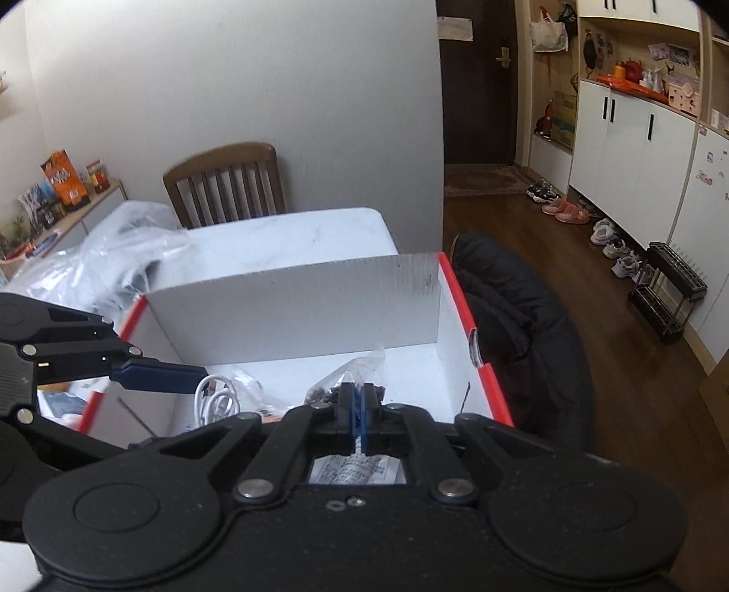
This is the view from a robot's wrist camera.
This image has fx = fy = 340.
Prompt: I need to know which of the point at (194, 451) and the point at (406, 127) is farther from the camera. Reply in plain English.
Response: As for the point at (194, 451) and the point at (406, 127), the farther away is the point at (406, 127).

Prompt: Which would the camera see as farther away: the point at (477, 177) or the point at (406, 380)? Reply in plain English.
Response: Between the point at (477, 177) and the point at (406, 380), the one lying at greater depth is the point at (477, 177).

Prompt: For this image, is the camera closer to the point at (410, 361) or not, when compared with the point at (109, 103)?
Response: Yes.

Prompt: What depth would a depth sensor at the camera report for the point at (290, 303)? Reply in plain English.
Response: The camera is separated from the point at (290, 303) by 294 millimetres.

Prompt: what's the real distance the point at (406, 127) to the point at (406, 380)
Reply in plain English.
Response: The distance separating the point at (406, 127) and the point at (406, 380) is roughly 1052 millimetres.

